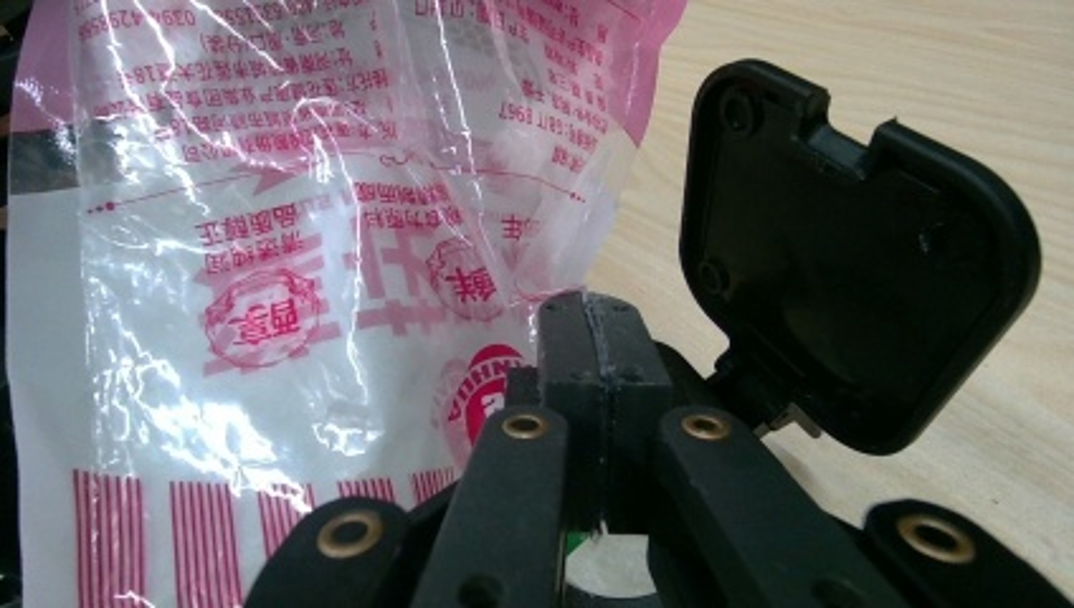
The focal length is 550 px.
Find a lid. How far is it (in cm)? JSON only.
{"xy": [859, 249], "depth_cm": 10.1}
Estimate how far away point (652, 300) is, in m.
0.274
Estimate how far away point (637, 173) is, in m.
0.326
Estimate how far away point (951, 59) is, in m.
0.296
